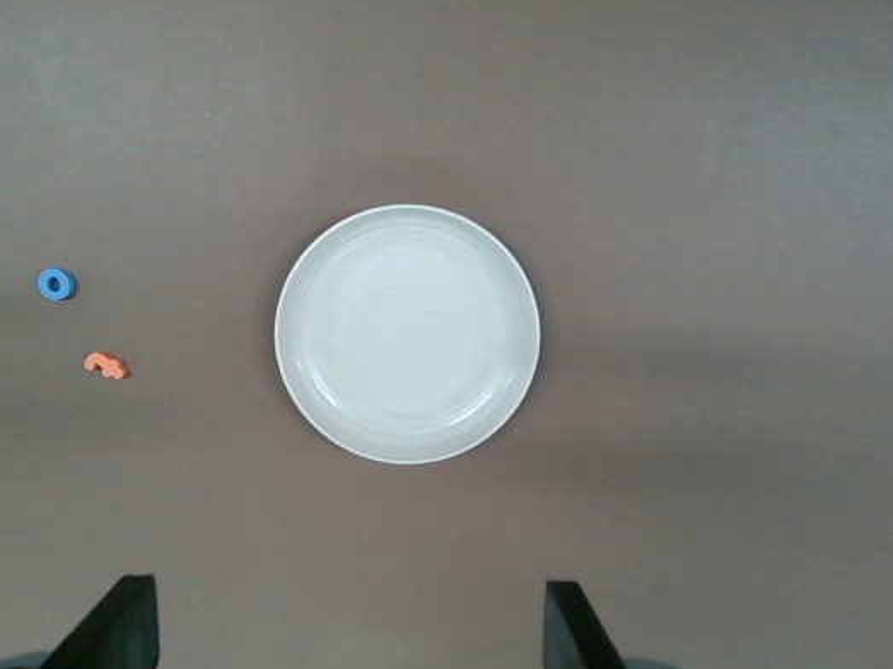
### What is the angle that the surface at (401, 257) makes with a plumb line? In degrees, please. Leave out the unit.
86

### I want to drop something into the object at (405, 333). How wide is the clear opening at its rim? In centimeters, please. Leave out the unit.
18.8

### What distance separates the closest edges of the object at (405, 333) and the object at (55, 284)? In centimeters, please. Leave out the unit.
16.3

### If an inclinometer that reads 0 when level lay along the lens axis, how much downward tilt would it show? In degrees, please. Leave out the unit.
78

